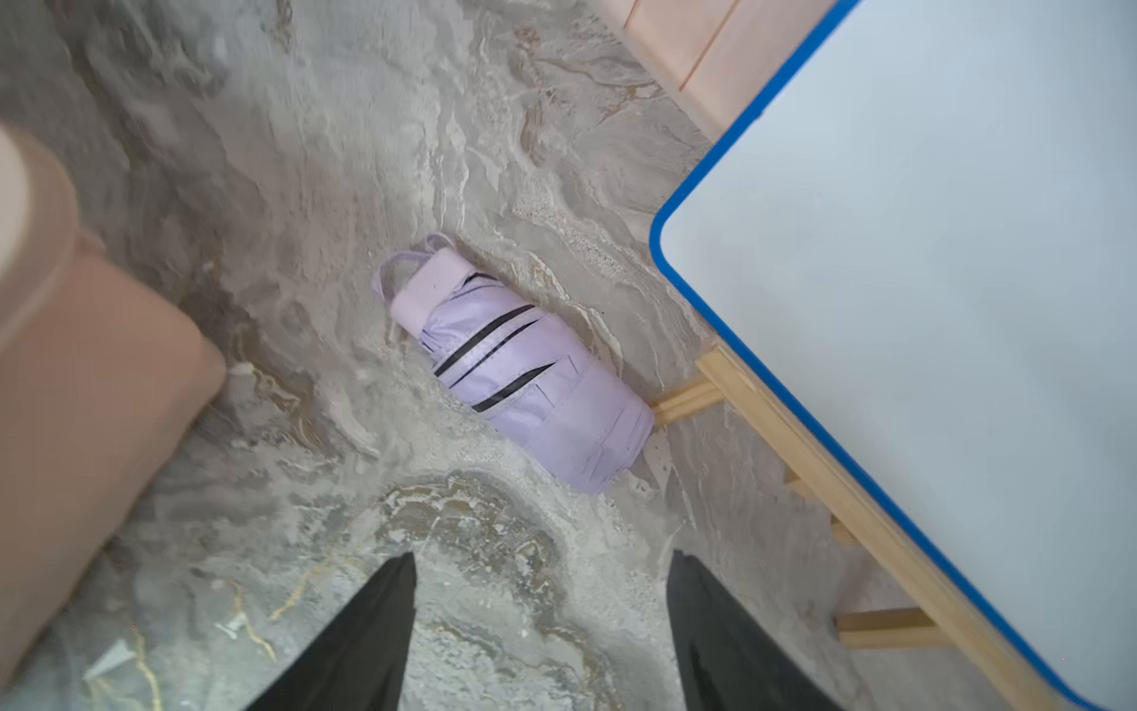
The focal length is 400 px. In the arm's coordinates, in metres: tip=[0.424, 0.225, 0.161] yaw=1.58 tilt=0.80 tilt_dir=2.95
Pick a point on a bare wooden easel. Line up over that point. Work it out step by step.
Bare wooden easel: at (799, 443)
Going straight down, the gripper lands at: (496, 526)
Error right in the picture: about 0.131 m
Error up in the picture: about 0.039 m
Picture right, in the arm's axes = (cos(yaw), sin(yaw)) = (cos(1.58), sin(1.58)) = (-0.009, 1.000)
Picture up, in the arm's axes = (-sin(yaw), cos(yaw)) = (-1.000, -0.009)
Move = error right * picture right + error up * picture up = 0.131 * (-0.009, 1.000) + 0.039 * (-1.000, -0.009) = (-0.040, 0.131) m
Goal = tip + move = (0.424, 0.225) + (-0.040, 0.131) = (0.384, 0.356) m
Distance to move = sqrt((-0.040)^2 + 0.131^2) = 0.137 m
Lined up already (within 0.02 m)? 0.137 >= 0.02, so no
